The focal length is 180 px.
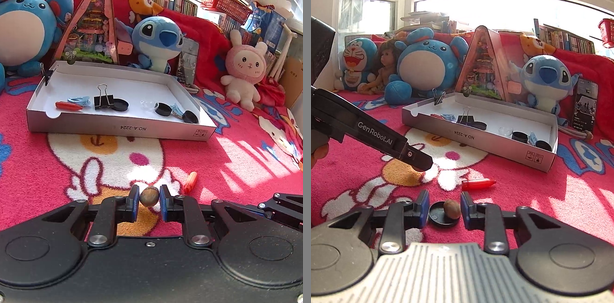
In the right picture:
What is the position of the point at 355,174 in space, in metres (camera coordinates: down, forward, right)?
(0.032, 0.219, -0.146)

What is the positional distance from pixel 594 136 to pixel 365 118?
0.56 metres

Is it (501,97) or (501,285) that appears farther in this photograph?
(501,97)

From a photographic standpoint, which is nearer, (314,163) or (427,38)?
(314,163)

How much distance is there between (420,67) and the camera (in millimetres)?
500

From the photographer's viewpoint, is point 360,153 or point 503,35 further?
point 503,35

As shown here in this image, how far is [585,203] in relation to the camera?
0.677 ft

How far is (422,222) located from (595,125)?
0.57 meters

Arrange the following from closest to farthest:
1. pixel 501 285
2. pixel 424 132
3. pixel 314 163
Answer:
pixel 501 285 → pixel 314 163 → pixel 424 132

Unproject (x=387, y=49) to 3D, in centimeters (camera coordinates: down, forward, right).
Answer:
(-36.7, 53.7, -26.0)

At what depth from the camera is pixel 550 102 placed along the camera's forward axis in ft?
1.44

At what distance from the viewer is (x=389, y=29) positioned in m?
0.82

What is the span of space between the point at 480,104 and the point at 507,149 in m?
0.26

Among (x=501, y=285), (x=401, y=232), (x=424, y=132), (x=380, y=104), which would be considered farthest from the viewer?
(x=380, y=104)

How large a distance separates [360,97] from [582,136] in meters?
0.69

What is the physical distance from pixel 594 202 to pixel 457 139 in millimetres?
250

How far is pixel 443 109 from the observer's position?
0.47 m

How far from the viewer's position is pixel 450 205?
181mm

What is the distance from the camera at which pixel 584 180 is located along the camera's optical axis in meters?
0.25

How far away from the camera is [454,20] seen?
1.808 feet

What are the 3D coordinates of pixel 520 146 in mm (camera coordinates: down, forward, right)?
(-7, 270, 89)

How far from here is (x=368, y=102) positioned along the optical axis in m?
0.49

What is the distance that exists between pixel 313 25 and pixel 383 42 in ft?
1.87
